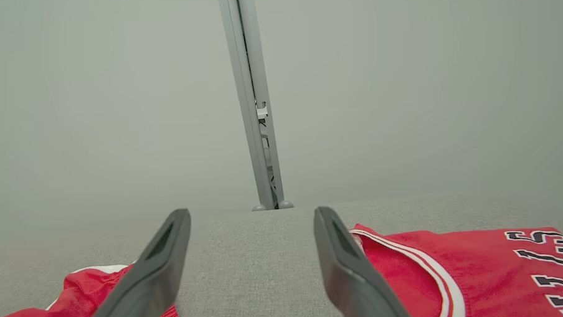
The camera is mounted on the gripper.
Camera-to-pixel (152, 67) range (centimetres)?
69.0 centimeters, roughly.

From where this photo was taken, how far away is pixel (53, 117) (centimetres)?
Pixel (53, 117) sits about 72.6 centimeters away.

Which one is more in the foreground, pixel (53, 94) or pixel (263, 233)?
Pixel (263, 233) is in front.

